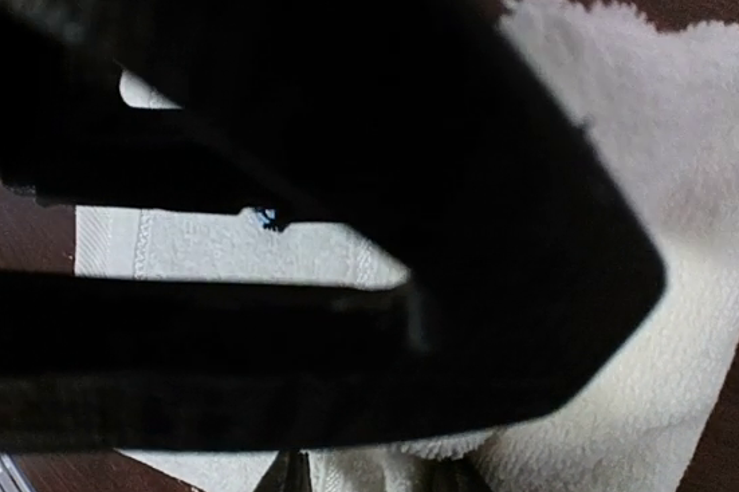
In the wrist camera frame, the gripper points at the towel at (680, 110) by going up.
Along where the gripper points, the separation between its tips and the towel is 2.4cm.
Relative to my fingers, the towel is on my right.
